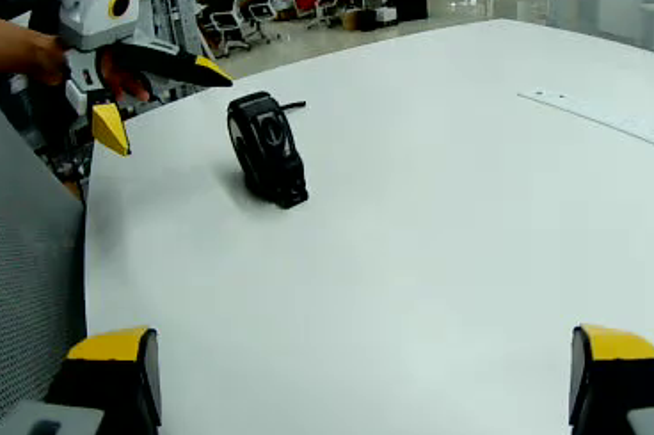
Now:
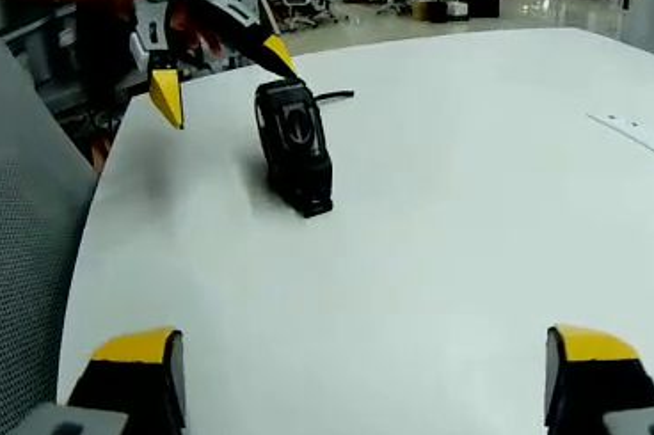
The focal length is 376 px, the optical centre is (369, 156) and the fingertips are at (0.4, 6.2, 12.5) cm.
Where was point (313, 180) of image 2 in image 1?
[289, 176]
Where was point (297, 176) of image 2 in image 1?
[276, 177]
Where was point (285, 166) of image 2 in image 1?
[262, 169]
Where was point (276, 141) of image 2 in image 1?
[253, 146]
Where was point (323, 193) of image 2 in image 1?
[299, 185]
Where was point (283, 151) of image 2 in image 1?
[260, 155]
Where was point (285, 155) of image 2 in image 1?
[262, 158]
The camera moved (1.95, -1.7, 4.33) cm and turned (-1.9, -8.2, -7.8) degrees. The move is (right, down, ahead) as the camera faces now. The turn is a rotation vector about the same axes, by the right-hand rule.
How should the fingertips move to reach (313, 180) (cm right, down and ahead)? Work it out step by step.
Match in image 1: (289, 176)
Lens distortion: small
Without the rotation = (289, 176) rotated by (1.9, 8.2, 7.8) degrees = (343, 156)
Parallax in x = 343 - 313 = 30 px
Pixels from centre = 343 - 369 = -26 px
Depth = (focal length * move right - pixels from centre * move ahead) / parallax = (376 * 1.95 - (-26) * 4.33) / 30 = (733.2 - (-112.58)) / 30 = 845.78 / 30 = 28.2 cm
Right of the camera = (x - centre x) * depth / focal length = (313 - 369) * 28.2 / 376 = -4.2 cm
Down from the camera = (y - centre y) * depth / focal length = (180 - 156) * 28.2 / 376 = 1.8 cm
Offset = (right, down, depth) - fingertips = (-4.2, 1.8, 28.2) - (0.4, 6.2, 12.5) = (-4.6, -4.4, 15.7) cm
If I closed now, would that point be between the fingertips? no
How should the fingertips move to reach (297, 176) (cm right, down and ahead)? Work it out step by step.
Match in image 1: (276, 177)
Lens distortion: small
Without the rotation = (276, 177) rotated by (1.9, 8.2, 7.8) degrees = (330, 155)
Parallax in x = 330 - 297 = 33 px
Pixels from centre = 330 - 369 = -39 px
Depth = (focal length * move right - pixels from centre * move ahead) / parallax = (376 * 1.95 - (-39) * 4.33) / 33 = (733.2 - (-168.87)) / 33 = 902.07 / 33 = 27.3 cm
Right of the camera = (x - centre x) * depth / focal length = (297 - 369) * 27.3 / 376 = -5.2 cm
Down from the camera = (y - centre y) * depth / focal length = (176 - 156) * 27.3 / 376 = 1.5 cm
Offset = (right, down, depth) - fingertips = (-5.2, 1.5, 27.3) - (0.4, 6.2, 12.5) = (-5.6, -4.7, 14.8) cm
If I closed now, would that point be between the fingertips? no
